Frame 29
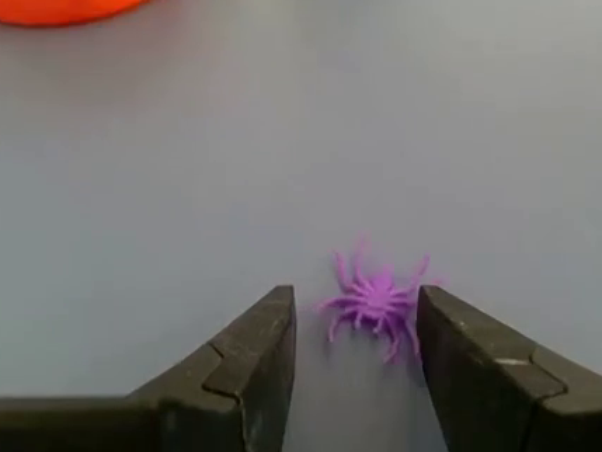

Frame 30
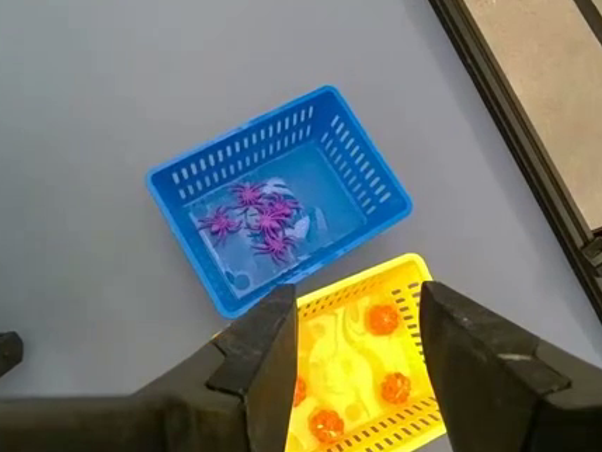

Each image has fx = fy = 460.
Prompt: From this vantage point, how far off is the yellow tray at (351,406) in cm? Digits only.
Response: 32.8

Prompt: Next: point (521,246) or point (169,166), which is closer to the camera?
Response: point (169,166)

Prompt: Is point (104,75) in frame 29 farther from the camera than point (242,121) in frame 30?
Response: No

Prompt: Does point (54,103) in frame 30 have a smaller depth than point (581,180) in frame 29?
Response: No

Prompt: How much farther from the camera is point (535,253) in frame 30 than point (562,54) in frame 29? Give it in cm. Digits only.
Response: 20.0

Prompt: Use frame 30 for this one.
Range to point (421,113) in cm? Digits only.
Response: 40.5

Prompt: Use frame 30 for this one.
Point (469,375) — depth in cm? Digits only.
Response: 7.8

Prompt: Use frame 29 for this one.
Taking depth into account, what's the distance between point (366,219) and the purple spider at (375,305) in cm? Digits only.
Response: 2.8

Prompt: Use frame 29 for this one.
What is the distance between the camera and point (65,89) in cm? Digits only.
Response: 16.4

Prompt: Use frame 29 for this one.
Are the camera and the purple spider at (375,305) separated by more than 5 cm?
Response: Yes

